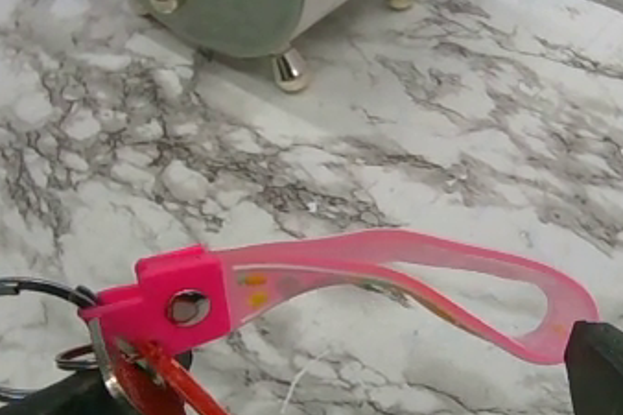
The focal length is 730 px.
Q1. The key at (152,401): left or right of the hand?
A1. For alignment with the key at (152,401), the direction of travel is left.

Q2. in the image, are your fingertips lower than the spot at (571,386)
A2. No.

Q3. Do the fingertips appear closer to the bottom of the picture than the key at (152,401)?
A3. No.

